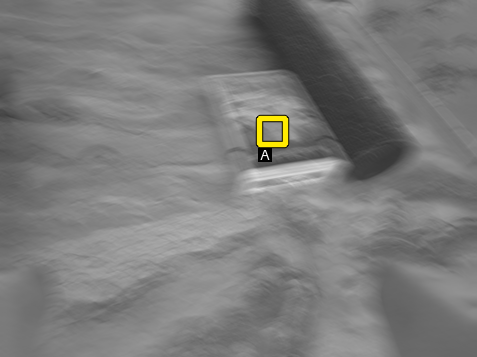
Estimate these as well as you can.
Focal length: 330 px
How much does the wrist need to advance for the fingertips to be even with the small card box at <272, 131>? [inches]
4.5
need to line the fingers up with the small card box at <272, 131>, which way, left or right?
right
